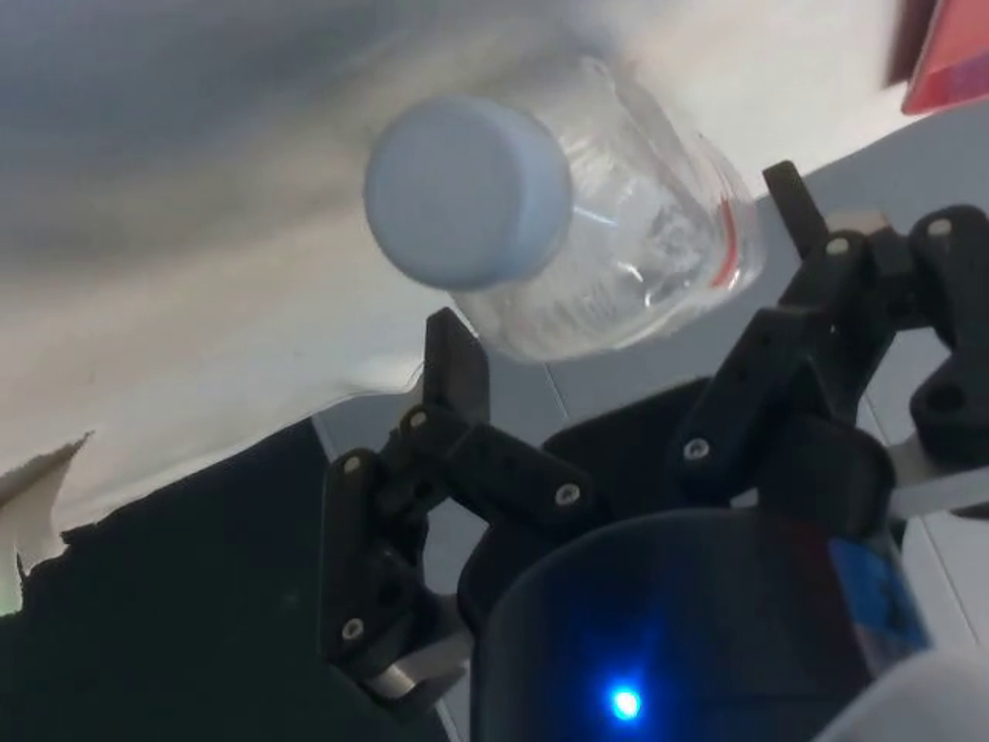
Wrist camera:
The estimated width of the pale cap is 4cm.
